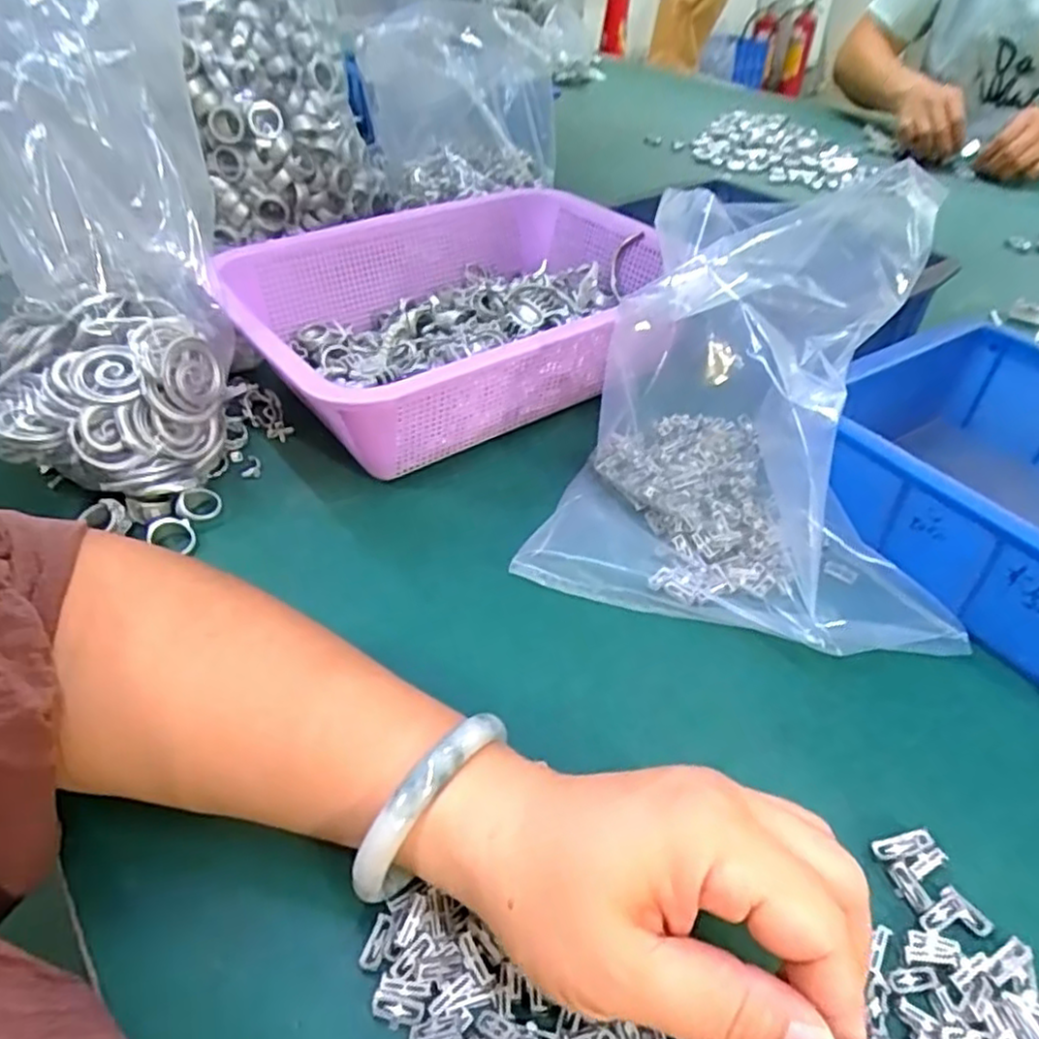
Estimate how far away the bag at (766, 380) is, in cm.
34.8
